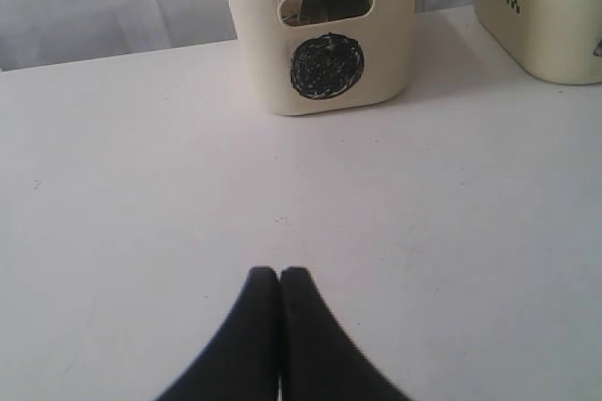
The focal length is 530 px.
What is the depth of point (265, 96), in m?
0.507
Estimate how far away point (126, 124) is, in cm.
55.9
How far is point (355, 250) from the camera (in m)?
0.357
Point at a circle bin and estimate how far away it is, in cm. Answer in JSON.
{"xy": [324, 29], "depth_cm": 45.0}
